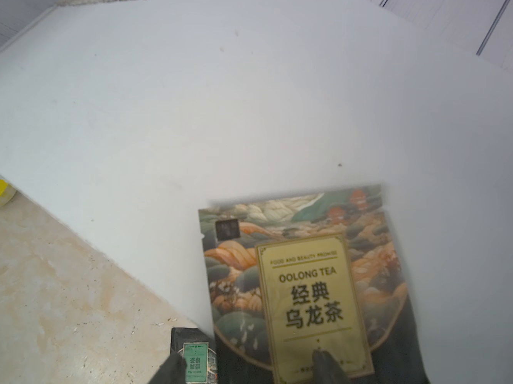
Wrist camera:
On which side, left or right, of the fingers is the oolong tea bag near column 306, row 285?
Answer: right
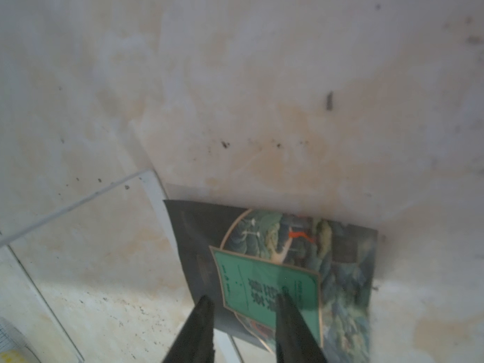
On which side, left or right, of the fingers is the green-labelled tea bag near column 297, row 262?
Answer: right
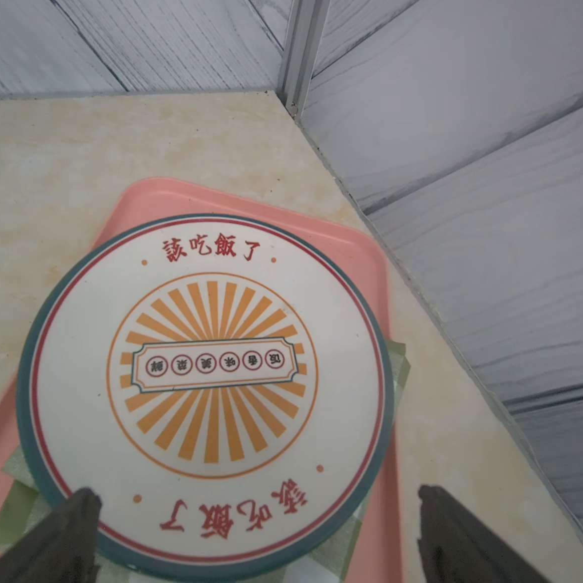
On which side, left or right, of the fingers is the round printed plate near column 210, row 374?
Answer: left
